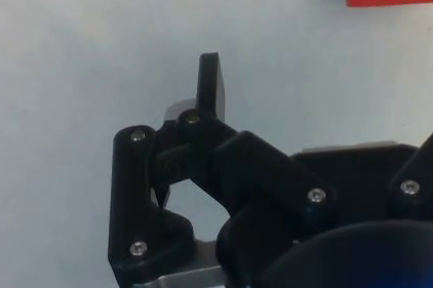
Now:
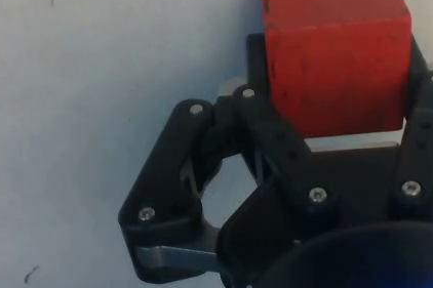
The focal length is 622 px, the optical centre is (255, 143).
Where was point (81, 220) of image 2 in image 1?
[187, 91]
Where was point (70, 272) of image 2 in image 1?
hidden
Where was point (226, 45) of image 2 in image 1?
out of view
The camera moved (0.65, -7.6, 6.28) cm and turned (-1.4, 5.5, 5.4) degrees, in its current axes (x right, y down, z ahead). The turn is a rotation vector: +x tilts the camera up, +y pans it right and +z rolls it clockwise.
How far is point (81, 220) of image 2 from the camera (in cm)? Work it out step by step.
Match in image 1: (187, 91)
Lens distortion: small
With the camera's turn undone = (187, 91) rotated by (1.4, -5.5, -5.4) degrees = (120, 84)
Parallax in y = 84 - 220 = -136 px
Pixels from centre = 84 - 143 = -59 px
Depth = (focal length · move down - pixels from centre · move ahead) / parallax = (622 · (-7.6) - (-59) · 6.28) / (-136) = (-4727.2 - (-370.52)) / (-136) = -4356.68 / (-136) = 32.0 cm
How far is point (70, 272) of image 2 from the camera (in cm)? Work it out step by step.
Match in image 1: hidden, so can't triangulate
Depth by eye ≈ 34.7 cm
